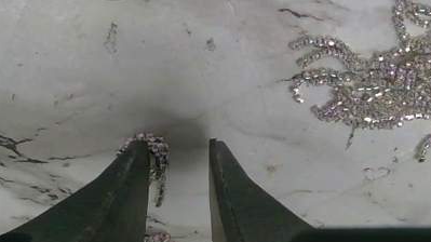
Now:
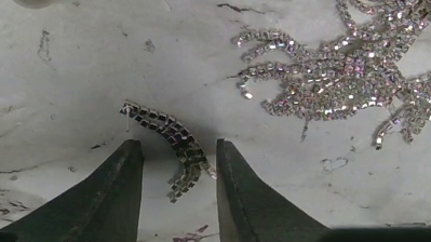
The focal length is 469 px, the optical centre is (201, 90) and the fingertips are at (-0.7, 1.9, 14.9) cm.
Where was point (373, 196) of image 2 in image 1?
[411, 209]
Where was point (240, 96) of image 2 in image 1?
[292, 100]
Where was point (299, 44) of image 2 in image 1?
[354, 53]
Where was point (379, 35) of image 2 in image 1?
out of view
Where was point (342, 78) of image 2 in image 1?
[393, 88]
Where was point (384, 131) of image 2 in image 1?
[427, 144]
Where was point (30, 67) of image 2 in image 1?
[95, 58]
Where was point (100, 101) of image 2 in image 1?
[158, 95]
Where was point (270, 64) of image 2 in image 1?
[324, 70]
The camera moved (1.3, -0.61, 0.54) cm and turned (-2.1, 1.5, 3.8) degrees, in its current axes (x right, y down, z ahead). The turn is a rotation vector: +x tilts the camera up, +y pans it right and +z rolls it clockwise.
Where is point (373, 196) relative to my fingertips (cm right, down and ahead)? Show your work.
Match in image 1: (411, 209)
Lens distortion: small
Corrected for the turn = (411, 209) rotated by (2.1, -1.5, -3.8) degrees = (402, 176)
Shift in x = 402 - 373 = 29 px
Pixels from centre = 402 - 201 = 201 px
Depth = (focal length · move right - pixels from centre · move ahead) / shift = (469 · 1.3 - 201 · 0.54) / 29 = (609.7 - 108.54) / 29 = 501.16 / 29 = 17.3 cm
Right of the camera = (x - centre x) · depth / focal length = (373 - 201) · 17.3 / 469 = 6.3 cm
Down from the camera = (y - centre y) · depth / focal length = (196 - 90) · 17.3 / 469 = 3.9 cm
From the fingertips = (right, down, depth) - fingertips = (6.3, 3.9, 17.3) - (-0.7, 1.9, 14.9) = (7.0, 2.0, 2.4) cm
Would the fingertips close on that exact spot? no
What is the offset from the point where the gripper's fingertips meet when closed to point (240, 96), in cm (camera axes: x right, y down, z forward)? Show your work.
Match in image 1: (292, 100)
Lens distortion: small
Corrected for the turn = (292, 100) rotated by (2.1, -1.5, -3.8) degrees = (279, 77)
Shift in x = 279 - 240 = 39 px
Pixels from centre = 279 - 201 = 78 px
Depth = (focal length · move right - pixels from centre · move ahead) / shift = (469 · 1.3 - 78 · 0.54) / 39 = (609.7 - 42.12) / 39 = 567.58 / 39 = 14.6 cm
Right of the camera = (x - centre x) · depth / focal length = (240 - 201) · 14.6 / 469 = 1.2 cm
Down from the camera = (y - centre y) · depth / focal length = (96 - 90) · 14.6 / 469 = 0.2 cm
From the fingertips = (right, down, depth) - fingertips = (1.2, 0.2, 14.6) - (-0.7, 1.9, 14.9) = (1.9, -1.7, -0.3) cm
Would the fingertips close on that exact spot? maybe
